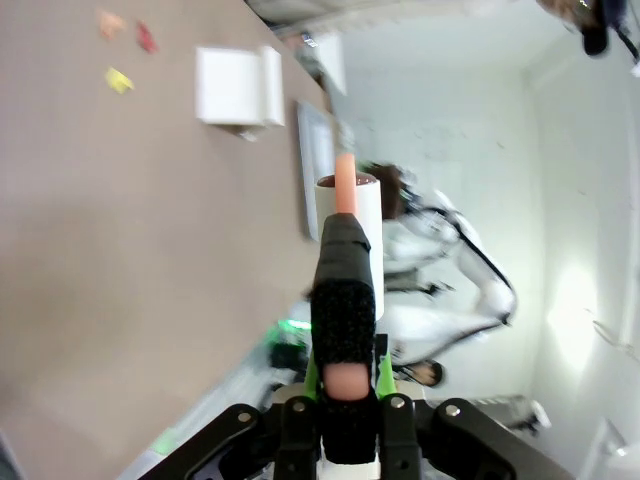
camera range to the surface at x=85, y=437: 0.223 metres
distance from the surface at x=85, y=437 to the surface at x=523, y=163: 4.337 metres
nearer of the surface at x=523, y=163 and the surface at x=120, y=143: the surface at x=120, y=143
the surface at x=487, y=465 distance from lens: 0.075 metres
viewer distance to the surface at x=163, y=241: 0.361 metres
